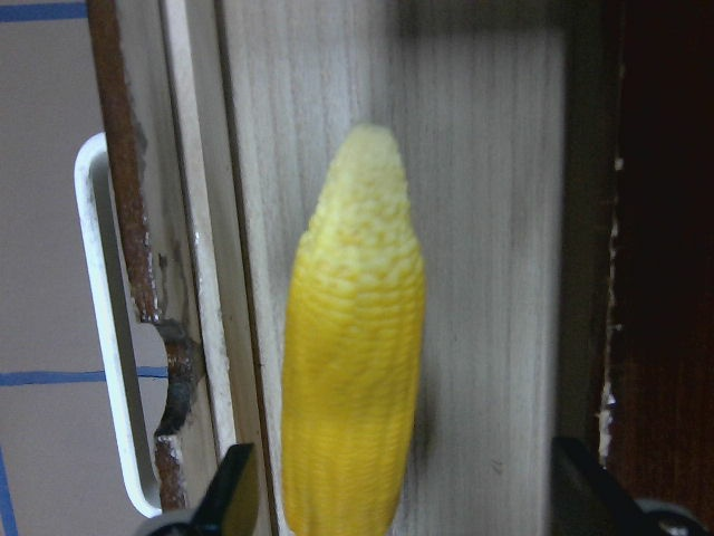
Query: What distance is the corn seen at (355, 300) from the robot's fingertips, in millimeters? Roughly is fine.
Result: 58 mm
